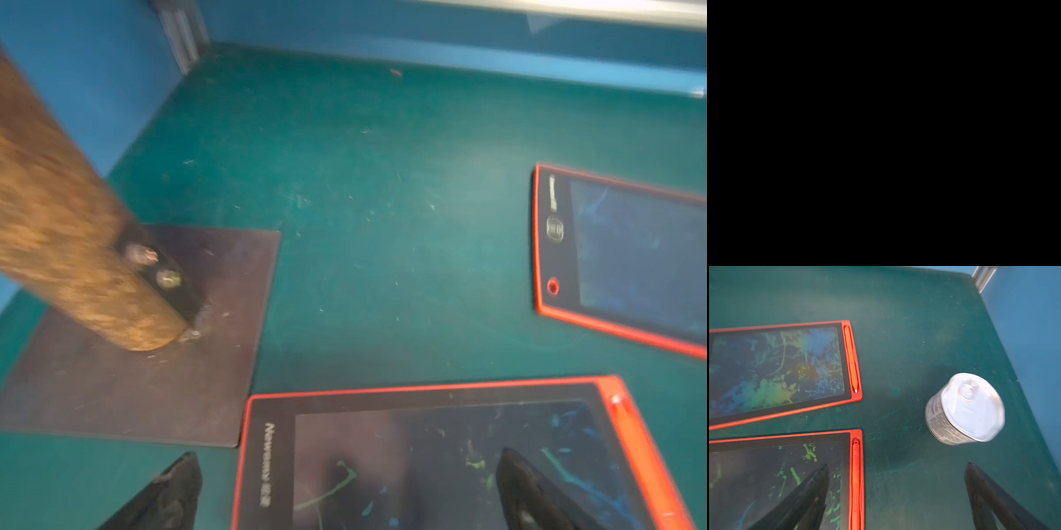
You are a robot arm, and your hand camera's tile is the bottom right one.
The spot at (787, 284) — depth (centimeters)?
28.9 cm
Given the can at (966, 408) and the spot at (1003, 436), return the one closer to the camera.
The can at (966, 408)
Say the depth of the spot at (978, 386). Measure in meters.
0.184 m
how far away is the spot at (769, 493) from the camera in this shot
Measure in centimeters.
17.5 cm
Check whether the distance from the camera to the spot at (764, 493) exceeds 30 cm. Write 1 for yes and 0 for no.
0
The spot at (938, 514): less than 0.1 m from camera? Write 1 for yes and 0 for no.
0
